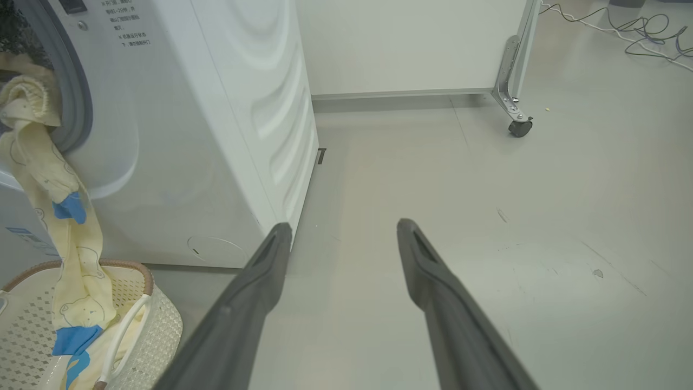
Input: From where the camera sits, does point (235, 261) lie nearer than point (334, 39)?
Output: yes
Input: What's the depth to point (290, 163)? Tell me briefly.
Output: Point (290, 163) sits about 52.6 cm away.
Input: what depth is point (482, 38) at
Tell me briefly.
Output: Roughly 76.3 cm from the viewpoint.
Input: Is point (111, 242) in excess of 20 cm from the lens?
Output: yes
